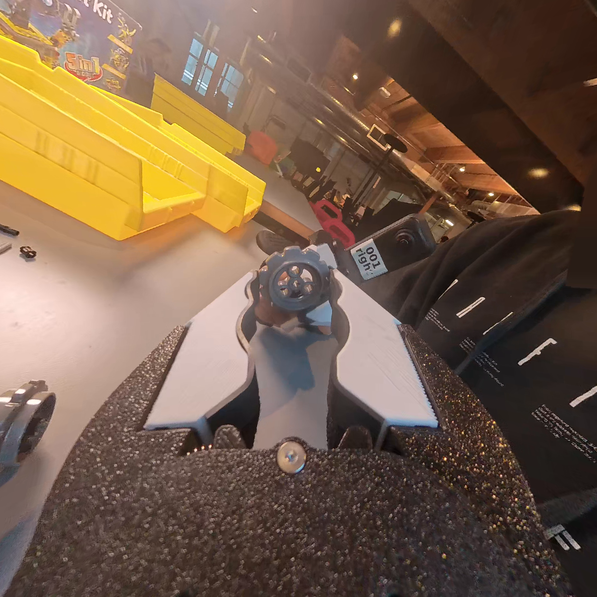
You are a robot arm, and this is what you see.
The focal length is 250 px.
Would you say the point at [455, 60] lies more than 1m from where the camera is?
yep

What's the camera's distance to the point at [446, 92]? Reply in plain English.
The camera's distance to the point at [446, 92] comes out to 3.349m.

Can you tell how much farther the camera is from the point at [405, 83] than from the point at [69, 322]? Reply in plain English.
Relative to the camera, the point at [405, 83] is deeper than the point at [69, 322] by 3.242m.

